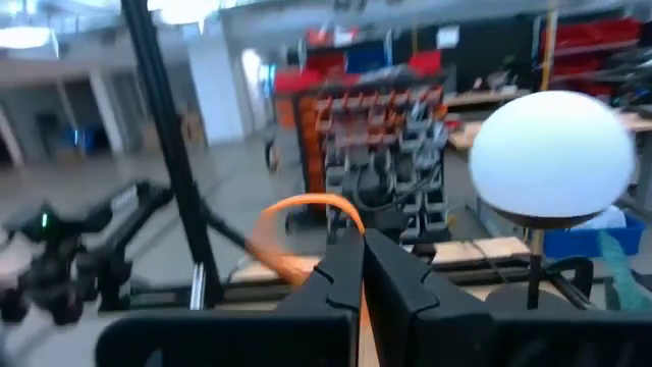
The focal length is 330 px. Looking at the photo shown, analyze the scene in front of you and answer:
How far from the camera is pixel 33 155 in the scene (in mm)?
4855

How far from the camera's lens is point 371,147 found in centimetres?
231.8

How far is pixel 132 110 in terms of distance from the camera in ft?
17.146

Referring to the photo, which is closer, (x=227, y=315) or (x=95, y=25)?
(x=227, y=315)

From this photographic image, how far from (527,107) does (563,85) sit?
450.3 cm

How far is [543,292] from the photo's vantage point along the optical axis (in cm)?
61.5

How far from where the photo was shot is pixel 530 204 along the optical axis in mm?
436

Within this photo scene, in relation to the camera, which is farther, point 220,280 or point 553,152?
point 220,280

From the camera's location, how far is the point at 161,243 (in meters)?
3.133

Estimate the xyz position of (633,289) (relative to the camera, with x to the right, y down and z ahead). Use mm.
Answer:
(342, 115, 366)

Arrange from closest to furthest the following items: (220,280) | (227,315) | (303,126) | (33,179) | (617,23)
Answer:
1. (227,315)
2. (220,280)
3. (303,126)
4. (617,23)
5. (33,179)

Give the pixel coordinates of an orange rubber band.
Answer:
[305,220]

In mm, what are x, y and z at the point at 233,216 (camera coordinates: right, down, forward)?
(-907, 297, 3195)

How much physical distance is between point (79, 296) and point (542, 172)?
0.828 m

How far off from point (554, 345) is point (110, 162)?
6115mm

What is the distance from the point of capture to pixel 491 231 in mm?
2468

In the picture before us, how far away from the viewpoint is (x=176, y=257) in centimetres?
281.1

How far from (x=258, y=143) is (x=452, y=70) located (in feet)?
10.284
